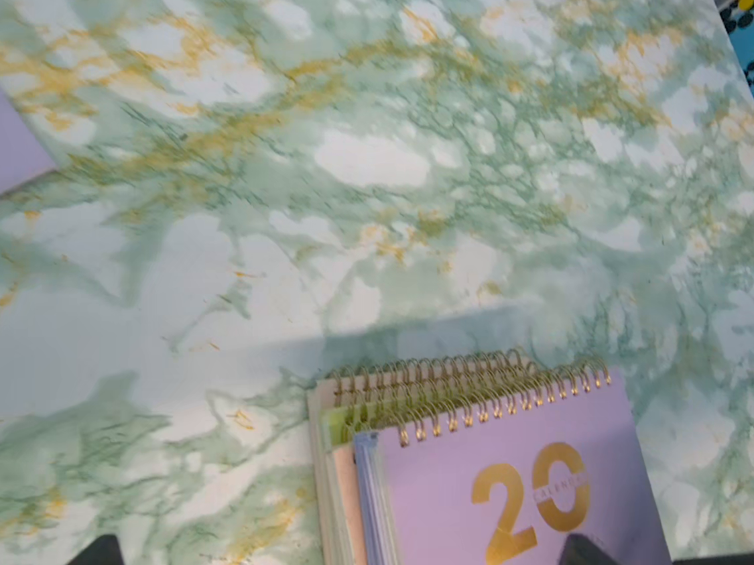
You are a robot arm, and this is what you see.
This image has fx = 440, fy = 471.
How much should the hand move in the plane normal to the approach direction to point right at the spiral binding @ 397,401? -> Shift 3 centimetres right and 6 centimetres down.
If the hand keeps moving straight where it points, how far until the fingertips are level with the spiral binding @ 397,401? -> Looks like 13 centimetres.
